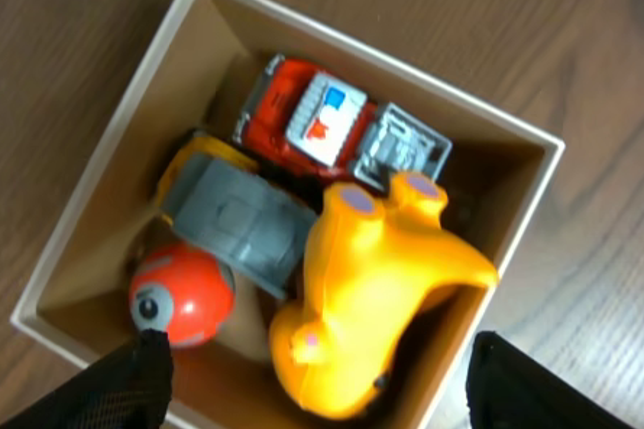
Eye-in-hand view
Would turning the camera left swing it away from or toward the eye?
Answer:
Toward.
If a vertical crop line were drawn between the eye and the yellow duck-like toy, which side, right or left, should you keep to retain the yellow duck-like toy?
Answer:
Right.
